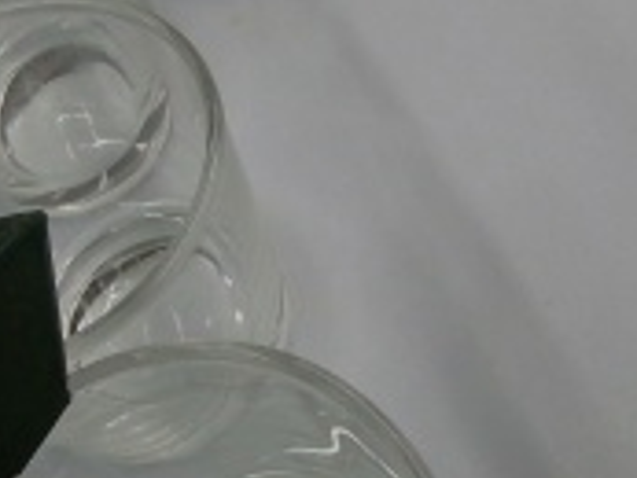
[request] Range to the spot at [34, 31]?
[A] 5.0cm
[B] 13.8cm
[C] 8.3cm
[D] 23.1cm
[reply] D
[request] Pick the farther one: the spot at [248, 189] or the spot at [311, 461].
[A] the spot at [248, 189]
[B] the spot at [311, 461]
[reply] A
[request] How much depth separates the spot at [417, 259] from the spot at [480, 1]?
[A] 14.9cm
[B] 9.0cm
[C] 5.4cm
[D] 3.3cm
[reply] D
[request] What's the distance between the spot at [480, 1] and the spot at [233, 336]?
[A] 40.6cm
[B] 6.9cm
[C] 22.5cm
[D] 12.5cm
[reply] D
